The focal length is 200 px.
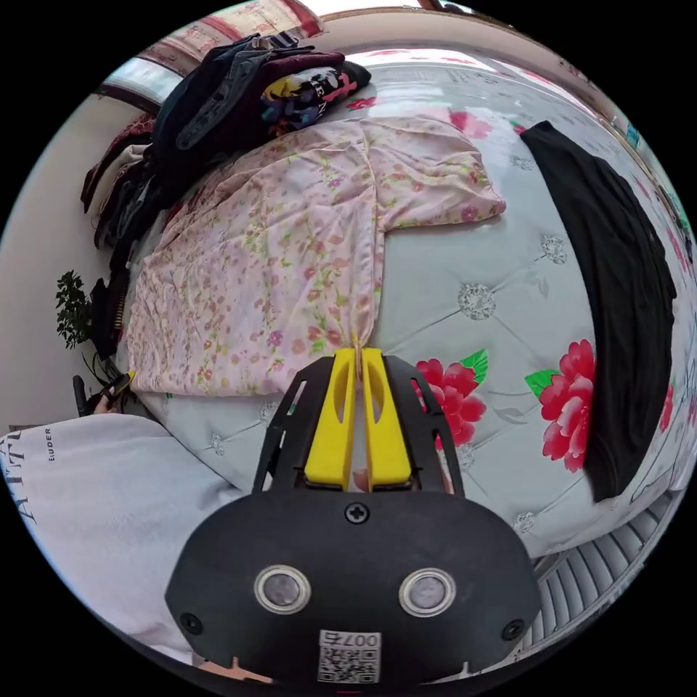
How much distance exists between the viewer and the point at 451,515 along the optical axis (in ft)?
0.133

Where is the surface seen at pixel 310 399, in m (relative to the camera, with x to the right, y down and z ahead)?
(-0.017, 0.020, 0.086)

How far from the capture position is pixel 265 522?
4.0 centimetres

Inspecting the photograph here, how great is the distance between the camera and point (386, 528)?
0.040m

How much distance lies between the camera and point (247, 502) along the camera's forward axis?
0.045 metres

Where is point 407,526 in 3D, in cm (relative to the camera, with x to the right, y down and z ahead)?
(1.5, 4.4, 4.0)

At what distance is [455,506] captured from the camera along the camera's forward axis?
0.140 ft

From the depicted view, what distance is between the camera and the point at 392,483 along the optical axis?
0.191 feet

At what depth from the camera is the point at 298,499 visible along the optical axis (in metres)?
0.047

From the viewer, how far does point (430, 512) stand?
0.042m

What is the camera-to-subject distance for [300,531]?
39 millimetres

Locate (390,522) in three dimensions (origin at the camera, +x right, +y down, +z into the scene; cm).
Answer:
(1.1, 4.3, 4.1)
